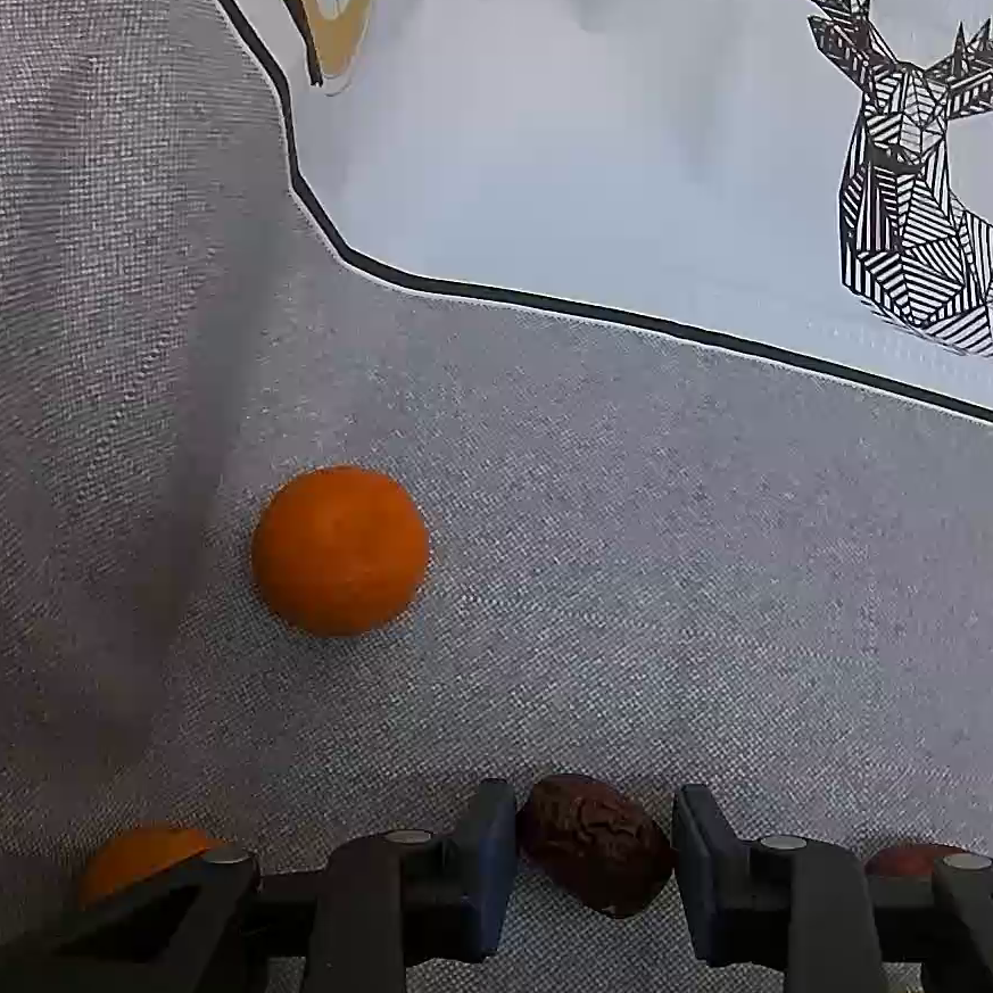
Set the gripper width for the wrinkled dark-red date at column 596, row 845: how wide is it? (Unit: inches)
Close to 0.8 in.
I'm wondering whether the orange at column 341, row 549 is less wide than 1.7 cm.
no
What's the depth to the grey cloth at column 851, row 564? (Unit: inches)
The depth is 8.5 in.
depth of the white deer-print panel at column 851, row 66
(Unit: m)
Close to 0.257 m.
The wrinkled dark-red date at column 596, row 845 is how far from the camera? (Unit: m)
Its depth is about 0.148 m.
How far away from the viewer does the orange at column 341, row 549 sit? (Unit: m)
The orange at column 341, row 549 sits about 0.171 m away.
